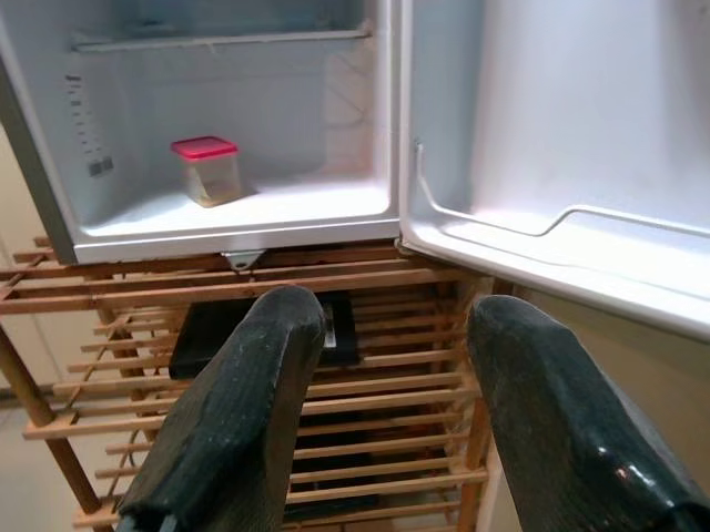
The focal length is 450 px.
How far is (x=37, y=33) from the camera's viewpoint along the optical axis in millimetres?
449

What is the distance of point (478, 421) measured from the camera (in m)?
0.659

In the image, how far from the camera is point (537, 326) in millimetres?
79

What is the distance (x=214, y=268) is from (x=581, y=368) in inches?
19.83

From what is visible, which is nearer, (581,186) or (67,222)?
(581,186)

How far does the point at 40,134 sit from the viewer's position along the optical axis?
1.451ft

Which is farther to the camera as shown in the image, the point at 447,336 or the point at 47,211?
the point at 447,336

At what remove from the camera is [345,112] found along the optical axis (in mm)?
640

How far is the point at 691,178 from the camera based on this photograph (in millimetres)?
285

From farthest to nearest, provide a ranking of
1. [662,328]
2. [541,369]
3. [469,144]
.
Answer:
[469,144] → [662,328] → [541,369]

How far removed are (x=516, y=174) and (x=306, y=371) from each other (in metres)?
0.329

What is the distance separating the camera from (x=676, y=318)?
268mm

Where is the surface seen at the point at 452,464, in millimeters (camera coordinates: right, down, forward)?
(152, 330, 739)

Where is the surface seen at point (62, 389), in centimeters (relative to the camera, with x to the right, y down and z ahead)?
(-40.6, 17.0, 60.9)

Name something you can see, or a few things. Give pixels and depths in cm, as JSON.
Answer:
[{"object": "red lid", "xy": [204, 147], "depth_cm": 54.2}]

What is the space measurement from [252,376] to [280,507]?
2.4 cm

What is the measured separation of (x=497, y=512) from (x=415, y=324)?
12.82 inches

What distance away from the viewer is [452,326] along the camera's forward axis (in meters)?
0.741
